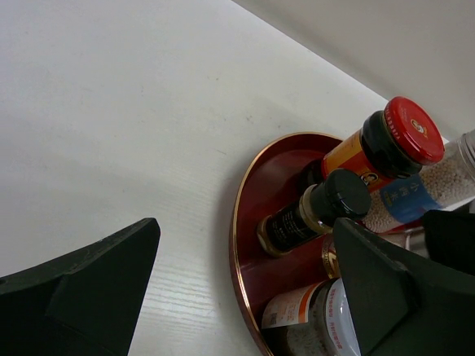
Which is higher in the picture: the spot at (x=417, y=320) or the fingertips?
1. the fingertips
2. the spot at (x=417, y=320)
1
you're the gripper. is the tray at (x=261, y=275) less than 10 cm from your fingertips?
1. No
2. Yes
1
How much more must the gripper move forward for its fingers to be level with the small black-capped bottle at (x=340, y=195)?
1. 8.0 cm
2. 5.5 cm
2
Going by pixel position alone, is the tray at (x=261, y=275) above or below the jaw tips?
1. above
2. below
2
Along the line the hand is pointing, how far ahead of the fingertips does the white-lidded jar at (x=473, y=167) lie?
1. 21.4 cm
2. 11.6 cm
2
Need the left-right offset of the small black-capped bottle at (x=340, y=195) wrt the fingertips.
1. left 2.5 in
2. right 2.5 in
2
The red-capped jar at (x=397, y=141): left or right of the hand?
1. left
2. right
2
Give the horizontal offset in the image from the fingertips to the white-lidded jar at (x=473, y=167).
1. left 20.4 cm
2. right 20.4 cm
2
